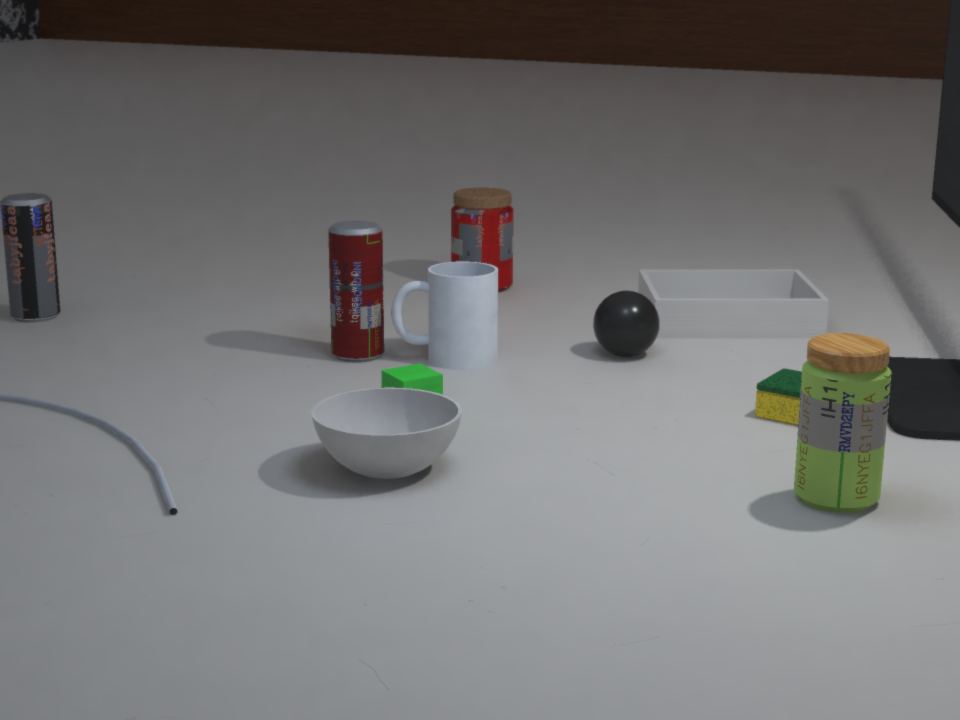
Operator: Compute the norm of the vector from the tray at pixel (735, 312) to the mug at pixel (456, 315). No need to be exact.
Robot: 32 cm or so.
Operator: Compute the norm of the vector from the point at (821, 97) to the can at pixel (356, 290). No need to be exact.
Robot: 257 cm or so.
Operator: Compute the norm of the vector from the jar at pixel (484, 230) to the point at (432, 337). No need to be exact.
Robot: 29 cm or so.
Operator: Compute the norm of the vector from the point at (835, 417) to the point at (487, 655). No need to be exact.
Robot: 34 cm or so.
Operator: Compute the norm of the vector from the point at (942, 371) to the point at (412, 449). No need to be exact.
Robot: 57 cm or so.
Operator: Which is nearer to the camera, would you say: the point at (835, 417) or the tray at pixel (735, 312)?
Robot: The point at (835, 417) is in front.
Operator: Give me the depth of the jar at pixel (484, 230). No need to be exact.
Robot: It's 170 cm away.
Operator: quick check: the point at (821, 97) or the can at pixel (356, 290) closer to cam?
Robot: The can at pixel (356, 290), it seems.
